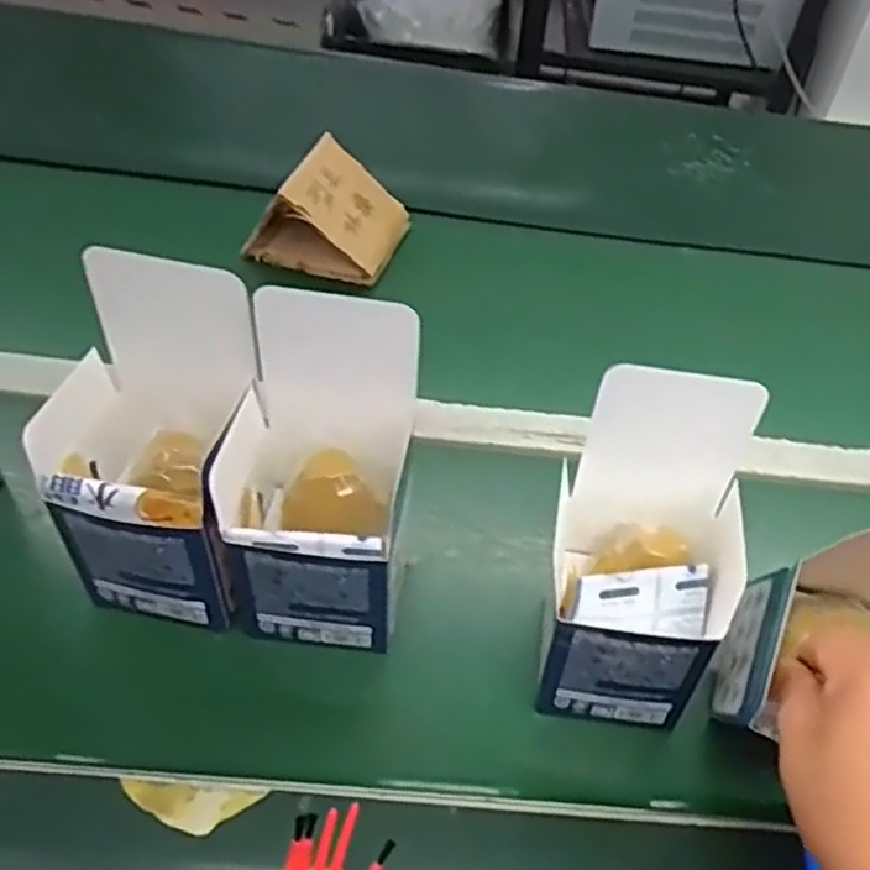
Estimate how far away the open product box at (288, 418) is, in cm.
44.1
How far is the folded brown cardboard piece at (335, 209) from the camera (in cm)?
70.8
